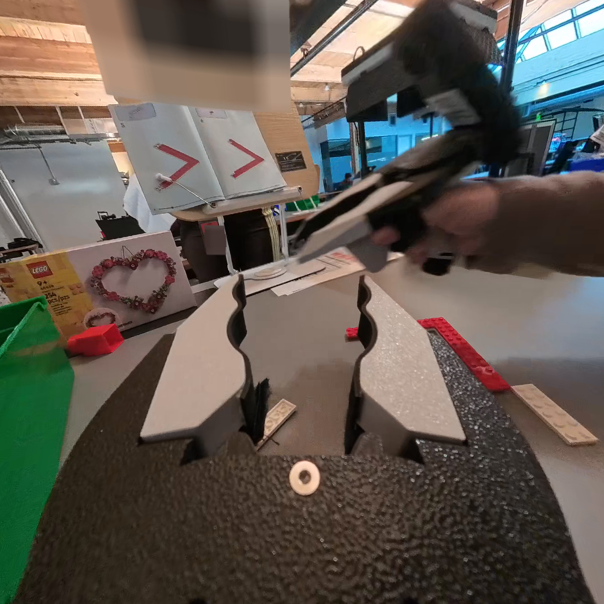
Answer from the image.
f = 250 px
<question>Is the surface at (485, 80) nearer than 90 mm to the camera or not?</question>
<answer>nope</answer>
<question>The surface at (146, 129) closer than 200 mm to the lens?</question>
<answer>nope</answer>
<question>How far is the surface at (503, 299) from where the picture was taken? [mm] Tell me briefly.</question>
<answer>Close to 326 mm.</answer>
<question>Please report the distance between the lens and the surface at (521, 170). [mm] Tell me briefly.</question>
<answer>Maybe 1520 mm.</answer>
